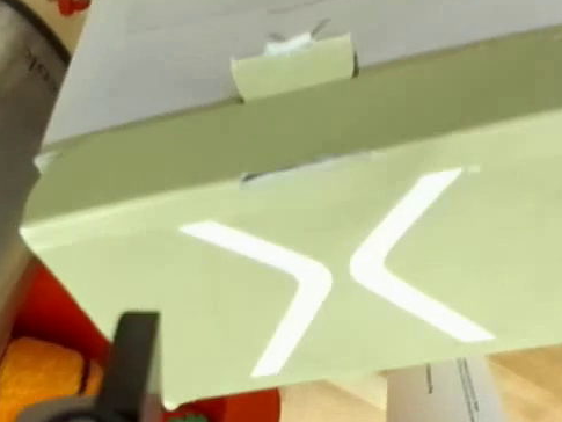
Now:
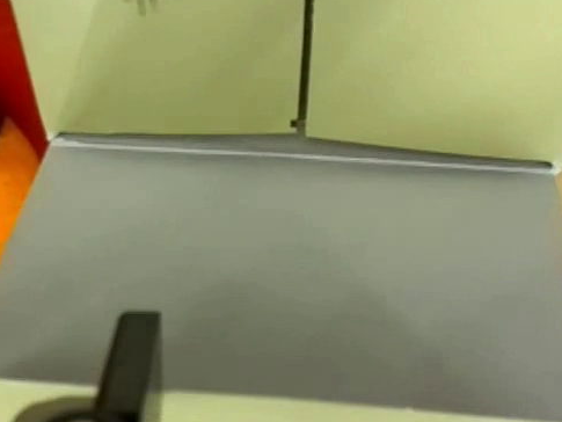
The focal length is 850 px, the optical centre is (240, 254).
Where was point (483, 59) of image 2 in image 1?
[501, 308]
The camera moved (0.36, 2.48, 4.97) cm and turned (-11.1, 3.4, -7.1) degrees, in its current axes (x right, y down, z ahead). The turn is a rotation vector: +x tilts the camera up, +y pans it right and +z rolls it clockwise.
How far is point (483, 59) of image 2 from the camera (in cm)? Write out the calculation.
In image 1: (501, 308)
Lens distortion: small
With the camera's turn undone = (501, 308) rotated by (11.1, -3.4, 7.1) degrees = (449, 172)
Disparity in y = 172 - 59 = 113 px
Pixels from centre = 172 - 254 = -82 px
Depth = (focal length · move down - pixels from centre · move ahead) / disparity = (850 · 2.48 - (-82) · 4.97) / 113 = (2108 - (-407.54)) / 113 = 2515.54 / 113 = 22.3 cm
